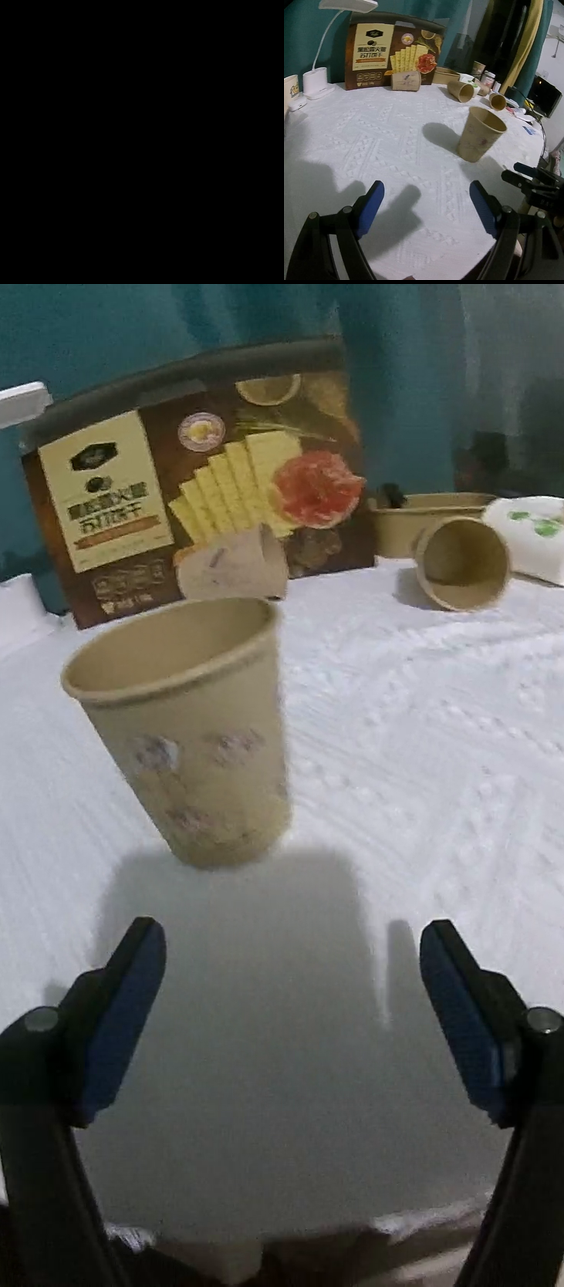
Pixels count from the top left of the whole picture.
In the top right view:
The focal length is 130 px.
I'd like the distance from the camera to the cracker box at (x=393, y=51).
[a] 338 mm
[b] 539 mm
-> a
What is the direct line distance between point (x=441, y=156) and the white tablecloth at (x=389, y=138)?
[a] 200 mm
[b] 405 mm
[c] 99 mm
[d] 820 mm
-> c
How far is point (x=459, y=176) from where the picture was taken?
[a] 291 mm
[b] 598 mm
[c] 417 mm
[d] 203 mm
-> d
